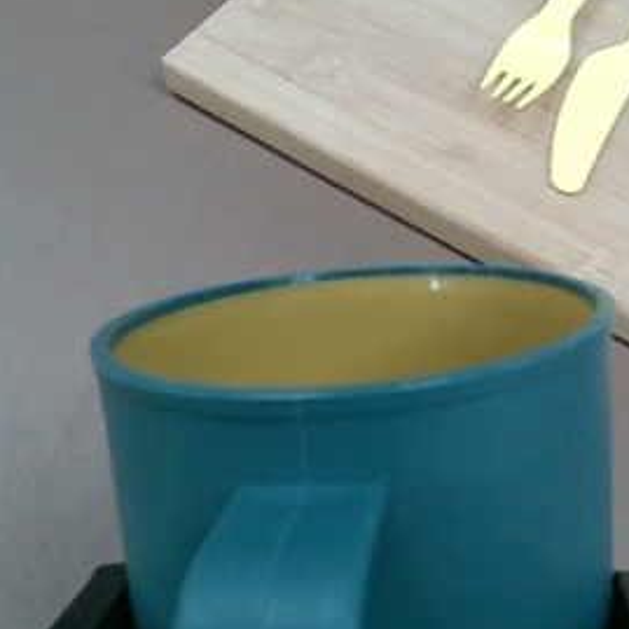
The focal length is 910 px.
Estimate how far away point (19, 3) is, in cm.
38.3
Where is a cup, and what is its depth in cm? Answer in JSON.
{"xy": [363, 454], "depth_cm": 11.2}
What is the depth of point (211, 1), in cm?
39.1
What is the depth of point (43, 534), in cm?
26.4
